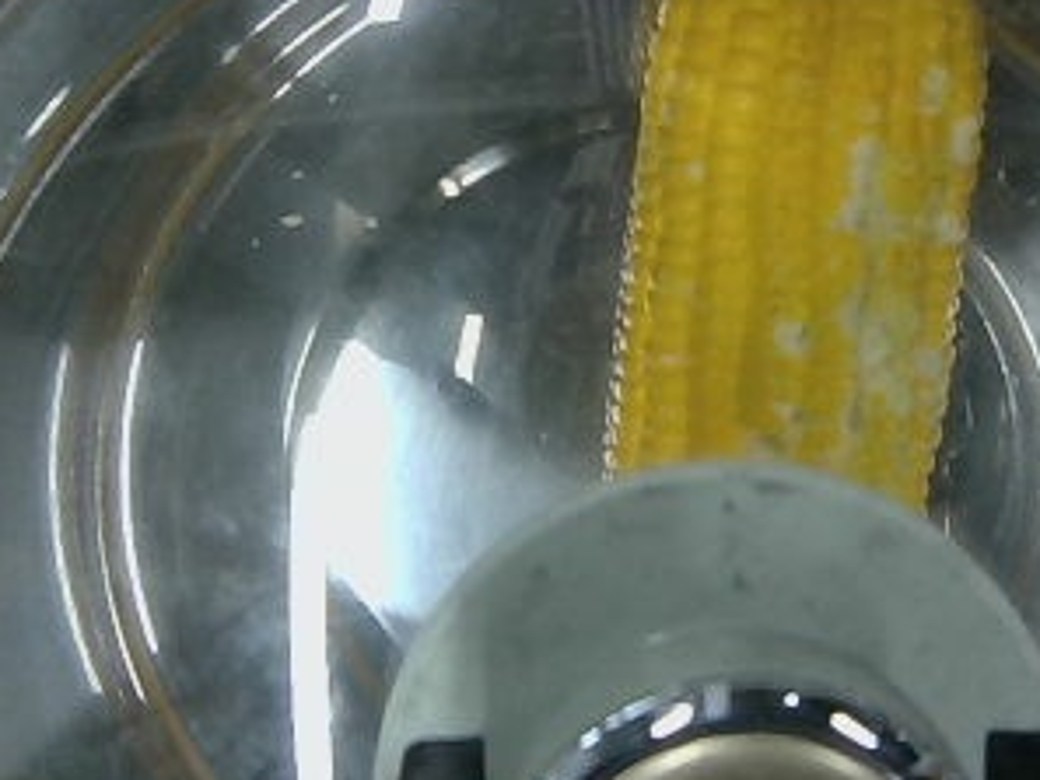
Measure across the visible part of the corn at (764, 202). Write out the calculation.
Physical span ≈ 4.9 cm
Opposite edges: (633, 186), (963, 227)
Span in the image = √((963 − 633)² + (227 − 186)²) = 333 px
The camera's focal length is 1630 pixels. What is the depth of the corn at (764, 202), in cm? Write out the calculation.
Distance from the camera = focal length × physical span ÷ span in the image = 1630 × 4.9 ÷ 333 = 24.0 cm
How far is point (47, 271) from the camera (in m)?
0.218
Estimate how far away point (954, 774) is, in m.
0.140
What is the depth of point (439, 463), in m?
0.294
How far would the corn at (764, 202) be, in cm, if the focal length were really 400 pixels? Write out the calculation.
Distance from the camera = focal length × physical span ÷ span in the image = 400 × 4.9 ÷ 333 = 5.9 cm
